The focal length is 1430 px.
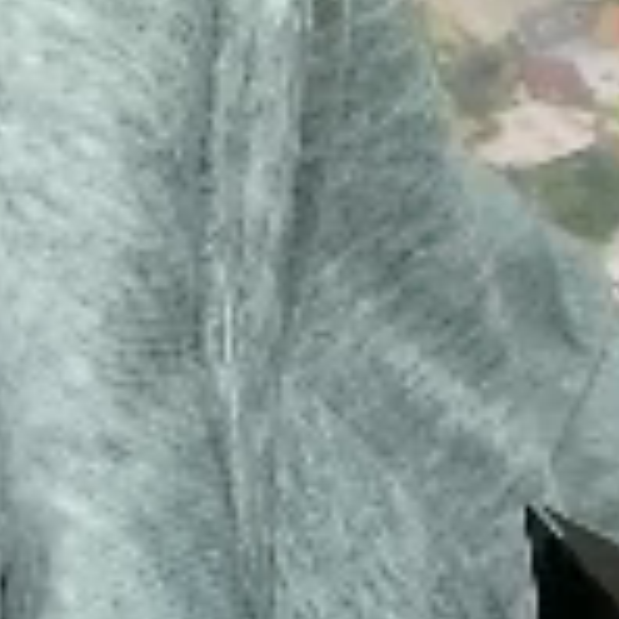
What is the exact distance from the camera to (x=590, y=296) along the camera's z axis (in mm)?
438

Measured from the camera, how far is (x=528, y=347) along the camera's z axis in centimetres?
41.3

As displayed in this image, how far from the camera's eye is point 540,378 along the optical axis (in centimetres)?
40.5

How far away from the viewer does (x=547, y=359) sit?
412 mm

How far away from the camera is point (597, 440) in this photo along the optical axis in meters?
0.390
